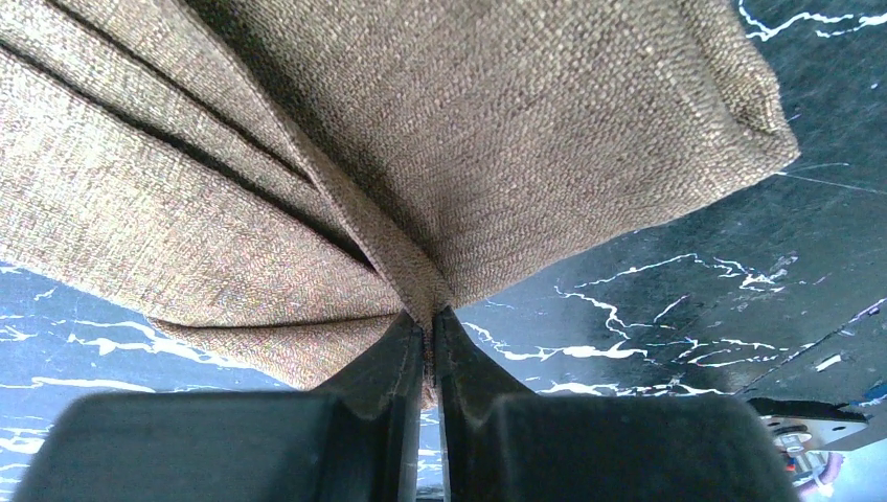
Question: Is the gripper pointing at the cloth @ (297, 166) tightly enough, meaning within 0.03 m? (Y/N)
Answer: N

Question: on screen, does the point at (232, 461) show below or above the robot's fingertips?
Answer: below

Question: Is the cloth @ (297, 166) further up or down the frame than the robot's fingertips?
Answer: up

